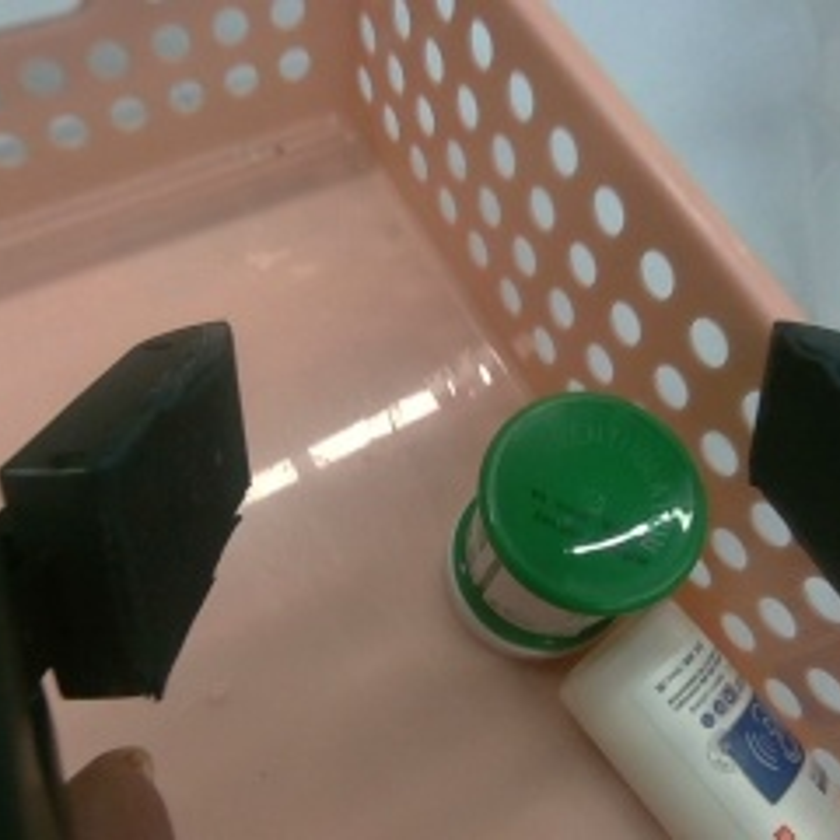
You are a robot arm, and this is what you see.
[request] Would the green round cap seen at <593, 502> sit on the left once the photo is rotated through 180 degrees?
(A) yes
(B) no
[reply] A
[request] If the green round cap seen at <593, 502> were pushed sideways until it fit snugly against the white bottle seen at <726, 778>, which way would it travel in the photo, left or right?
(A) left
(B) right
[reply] B
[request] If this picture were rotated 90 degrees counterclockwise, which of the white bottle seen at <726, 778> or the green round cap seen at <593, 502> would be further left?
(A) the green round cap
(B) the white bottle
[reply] A
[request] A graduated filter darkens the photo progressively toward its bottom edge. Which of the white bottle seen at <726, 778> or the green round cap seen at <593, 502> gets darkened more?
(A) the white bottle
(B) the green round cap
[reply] A
